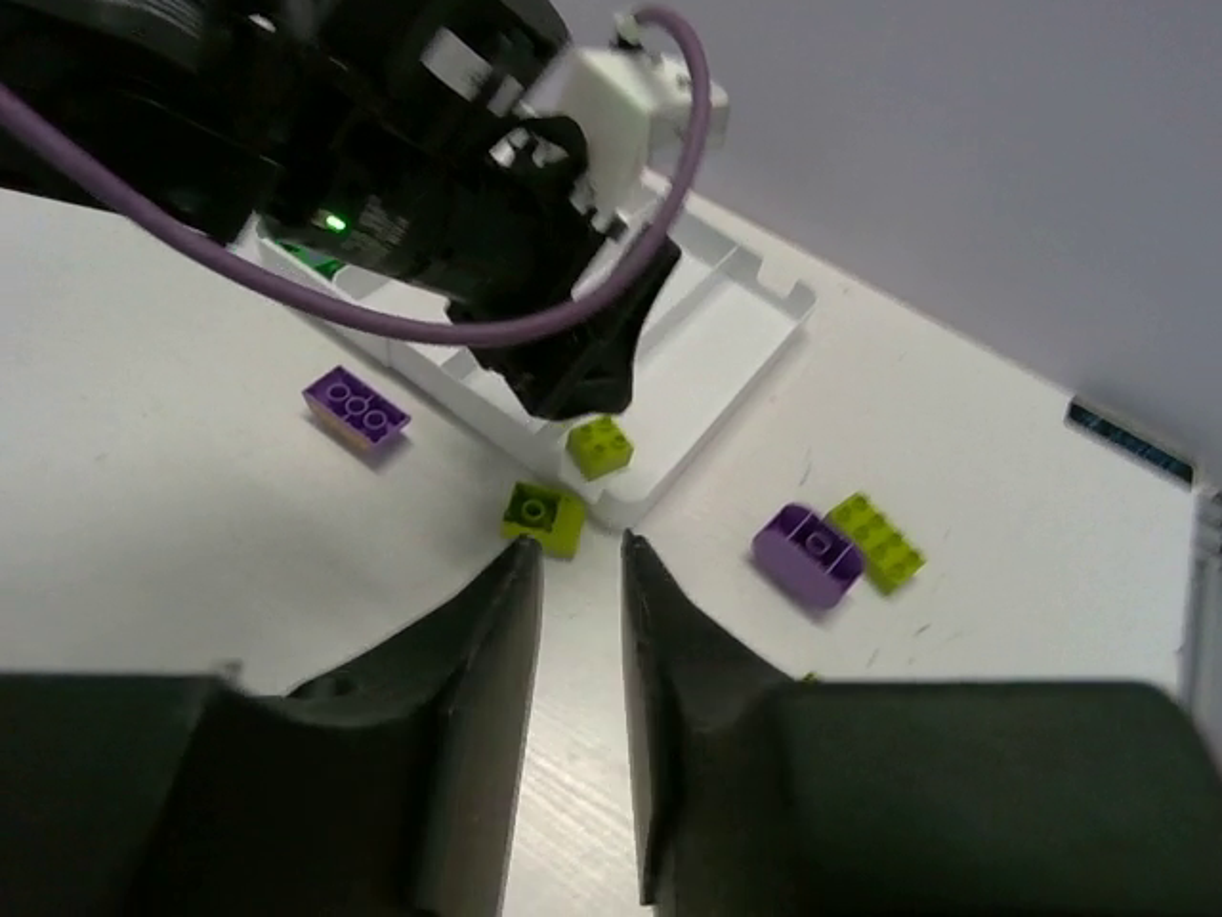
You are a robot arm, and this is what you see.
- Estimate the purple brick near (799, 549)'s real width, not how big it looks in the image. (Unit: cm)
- 6.3 cm
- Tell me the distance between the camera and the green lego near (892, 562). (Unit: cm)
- 47.7 cm
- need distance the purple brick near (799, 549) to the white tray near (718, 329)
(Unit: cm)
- 21.7 cm
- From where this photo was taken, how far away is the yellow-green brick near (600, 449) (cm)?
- 48.4 cm
